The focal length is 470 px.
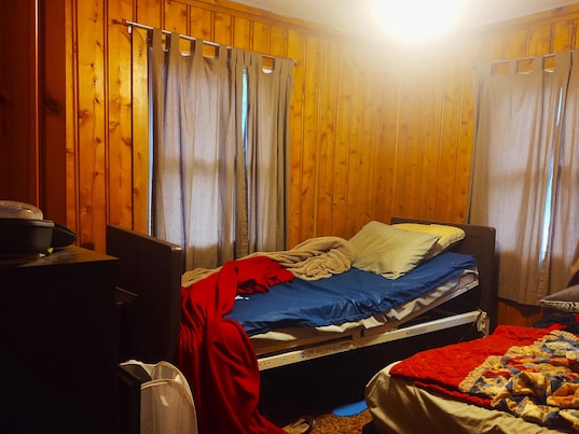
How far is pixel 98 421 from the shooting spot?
0.93m

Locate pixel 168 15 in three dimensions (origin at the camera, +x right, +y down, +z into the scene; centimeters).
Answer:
(-74, -124, 298)

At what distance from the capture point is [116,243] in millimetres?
2264

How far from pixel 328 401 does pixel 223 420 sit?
32.2 inches

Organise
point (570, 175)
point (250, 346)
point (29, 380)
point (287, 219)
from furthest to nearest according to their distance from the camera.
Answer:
point (287, 219), point (570, 175), point (250, 346), point (29, 380)

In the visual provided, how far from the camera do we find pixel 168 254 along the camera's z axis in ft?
5.92

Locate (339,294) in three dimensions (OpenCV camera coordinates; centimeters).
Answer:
(26, 41, 249)

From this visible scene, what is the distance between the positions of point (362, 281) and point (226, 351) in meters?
1.11

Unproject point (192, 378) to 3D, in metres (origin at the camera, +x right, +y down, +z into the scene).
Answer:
(-0.38, 0.64, 1.86)

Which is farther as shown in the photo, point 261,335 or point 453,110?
point 453,110

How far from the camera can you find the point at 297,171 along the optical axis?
3610 millimetres

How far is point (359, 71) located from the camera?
152 inches

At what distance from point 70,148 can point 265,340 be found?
1612 millimetres

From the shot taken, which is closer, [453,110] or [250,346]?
[250,346]

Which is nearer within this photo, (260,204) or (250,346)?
(250,346)

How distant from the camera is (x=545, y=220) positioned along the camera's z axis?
3.07 metres

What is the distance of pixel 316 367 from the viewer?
2.55 metres

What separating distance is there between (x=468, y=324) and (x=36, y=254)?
2774 millimetres

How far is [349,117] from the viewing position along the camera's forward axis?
3.85 m

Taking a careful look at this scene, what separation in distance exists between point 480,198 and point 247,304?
2025mm

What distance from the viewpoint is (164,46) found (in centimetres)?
296

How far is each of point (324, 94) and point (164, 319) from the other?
2413 mm

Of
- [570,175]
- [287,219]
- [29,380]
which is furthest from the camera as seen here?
[287,219]
